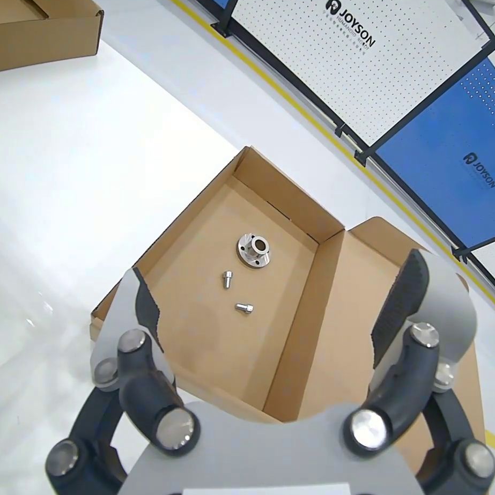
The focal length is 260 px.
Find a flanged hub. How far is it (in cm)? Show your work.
Pixel: (252, 251)
Edge pixels: (253, 234), (253, 268)
Apparent span = 268 - 234 = 34 px
Real span ≈ 4.6 cm
Distance = focal length · real span / apparent span = 260 · 4.6 / 34 = 35.2 cm
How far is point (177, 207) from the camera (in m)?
0.34
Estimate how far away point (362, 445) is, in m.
0.05
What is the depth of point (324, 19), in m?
1.20
